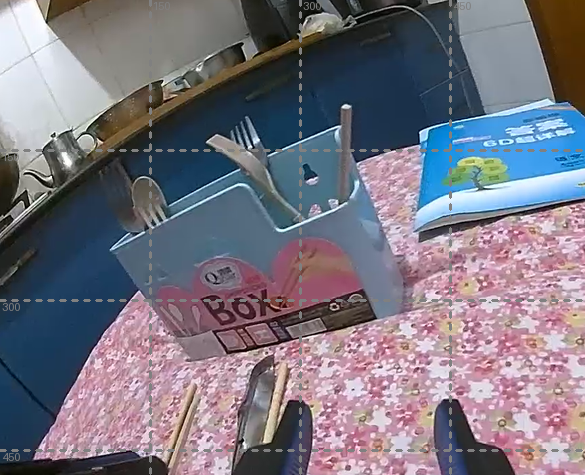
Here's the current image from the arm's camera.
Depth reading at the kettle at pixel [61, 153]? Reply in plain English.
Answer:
The kettle at pixel [61, 153] sits about 98.4 centimetres away.
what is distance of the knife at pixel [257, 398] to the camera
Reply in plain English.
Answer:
It's 23.8 centimetres away.
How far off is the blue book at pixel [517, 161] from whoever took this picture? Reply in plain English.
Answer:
Somewhere near 33.2 centimetres.
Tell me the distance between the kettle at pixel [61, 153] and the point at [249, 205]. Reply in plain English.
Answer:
That's roughly 98.1 centimetres.
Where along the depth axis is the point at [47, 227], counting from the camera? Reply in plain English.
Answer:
About 62.6 centimetres from the camera.
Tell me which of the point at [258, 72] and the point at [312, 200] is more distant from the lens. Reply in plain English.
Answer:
The farther one is the point at [258, 72].
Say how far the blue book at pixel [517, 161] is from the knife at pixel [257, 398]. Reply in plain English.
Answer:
It's about 29.6 centimetres.
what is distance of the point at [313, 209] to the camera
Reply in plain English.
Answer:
Depth: 29.8 centimetres.
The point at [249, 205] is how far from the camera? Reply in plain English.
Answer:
Maybe 24.1 centimetres.
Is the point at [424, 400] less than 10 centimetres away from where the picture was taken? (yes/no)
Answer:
No
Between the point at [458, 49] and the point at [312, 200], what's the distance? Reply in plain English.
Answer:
Straight line: 134.5 centimetres.
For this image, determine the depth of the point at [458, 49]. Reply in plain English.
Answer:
Its depth is about 132.0 centimetres.
